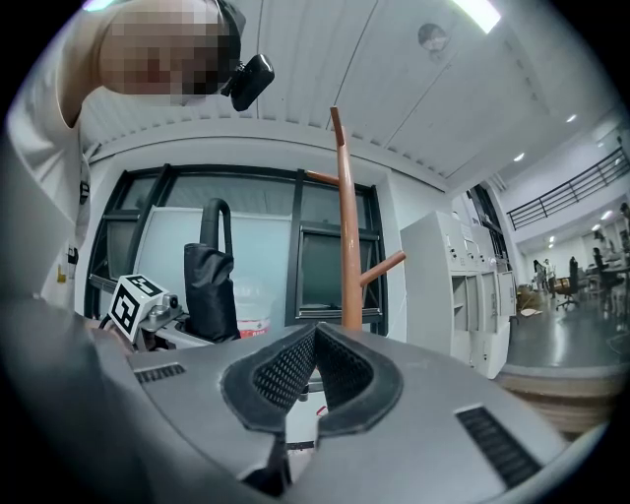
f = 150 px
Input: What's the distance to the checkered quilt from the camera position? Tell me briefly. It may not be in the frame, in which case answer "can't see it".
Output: can't see it
Input: Where along the depth axis is the point at 356,253, counting from the camera? Tell me briefly.
Output: Close to 0.25 m.
Input: What distance separates the point at 410,157 from the point at 274,316? Tell me briefly.
Output: About 2.50 m, straight-line.
Input: Which is the closer of the two, the coat stand or the point at 329,224? Tell me briefly. It may not be in the frame, in which case answer "can't see it".
Output: The closer one is the coat stand.
